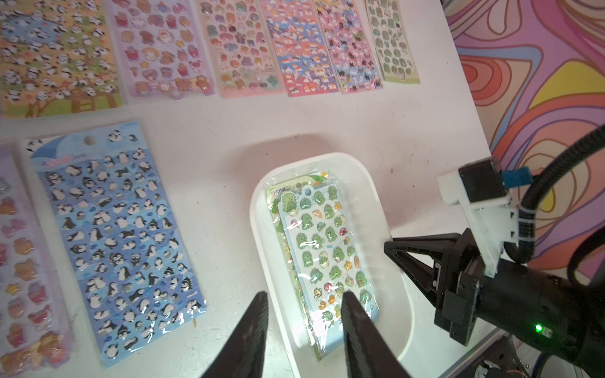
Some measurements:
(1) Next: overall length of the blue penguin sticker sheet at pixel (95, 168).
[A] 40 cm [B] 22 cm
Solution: [B]
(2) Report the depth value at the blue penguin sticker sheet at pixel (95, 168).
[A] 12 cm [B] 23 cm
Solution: [B]
